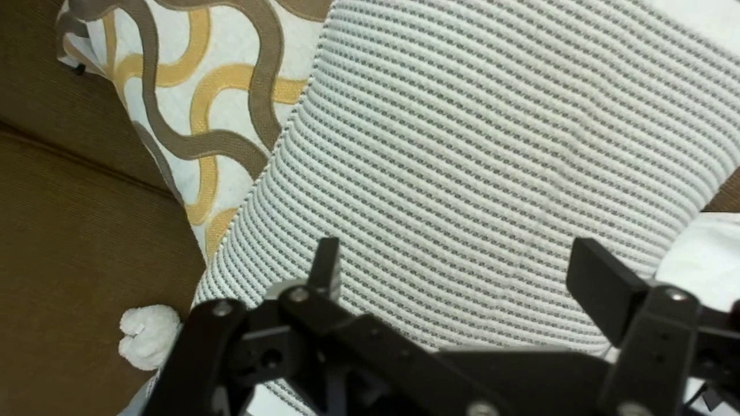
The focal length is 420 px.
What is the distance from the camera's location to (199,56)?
37.9 cm

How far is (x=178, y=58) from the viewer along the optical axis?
386 millimetres

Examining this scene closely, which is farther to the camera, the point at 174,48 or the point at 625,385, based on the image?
the point at 174,48

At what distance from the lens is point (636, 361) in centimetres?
8.3

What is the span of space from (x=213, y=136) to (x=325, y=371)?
12.70 inches

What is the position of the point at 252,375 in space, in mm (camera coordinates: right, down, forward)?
(-32, 44, 113)

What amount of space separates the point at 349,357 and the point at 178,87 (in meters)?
0.373

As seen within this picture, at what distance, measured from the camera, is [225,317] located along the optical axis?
0.103 m

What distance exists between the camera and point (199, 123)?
0.380 metres

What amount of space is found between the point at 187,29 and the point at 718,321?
42.0 cm

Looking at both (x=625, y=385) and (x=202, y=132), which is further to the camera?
(x=202, y=132)

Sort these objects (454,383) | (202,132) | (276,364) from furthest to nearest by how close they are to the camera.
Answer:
(202,132), (276,364), (454,383)

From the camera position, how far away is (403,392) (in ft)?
0.245

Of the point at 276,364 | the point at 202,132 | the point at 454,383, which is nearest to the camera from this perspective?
the point at 454,383

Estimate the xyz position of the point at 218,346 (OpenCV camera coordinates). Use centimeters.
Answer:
(-3.4, 3.0, 9.3)

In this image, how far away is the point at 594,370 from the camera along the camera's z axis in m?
0.090

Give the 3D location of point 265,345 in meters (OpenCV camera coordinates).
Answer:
(-0.028, 0.036, 0.112)

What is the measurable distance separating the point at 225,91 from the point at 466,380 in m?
0.355

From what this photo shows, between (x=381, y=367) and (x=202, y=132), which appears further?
(x=202, y=132)

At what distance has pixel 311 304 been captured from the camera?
111 mm

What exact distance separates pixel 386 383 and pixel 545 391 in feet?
0.106

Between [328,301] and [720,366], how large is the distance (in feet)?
0.345

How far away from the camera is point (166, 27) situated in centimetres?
39.0
